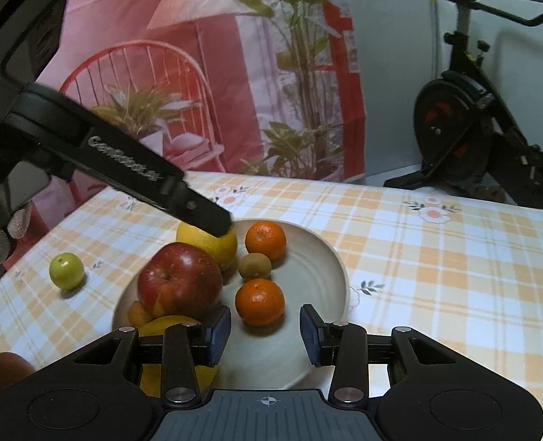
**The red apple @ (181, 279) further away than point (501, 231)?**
no

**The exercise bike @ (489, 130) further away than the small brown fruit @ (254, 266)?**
yes

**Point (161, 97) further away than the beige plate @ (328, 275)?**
yes

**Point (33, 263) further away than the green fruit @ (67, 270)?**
yes

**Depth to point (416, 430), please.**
3.9 cm

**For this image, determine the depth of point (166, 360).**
6.9 cm

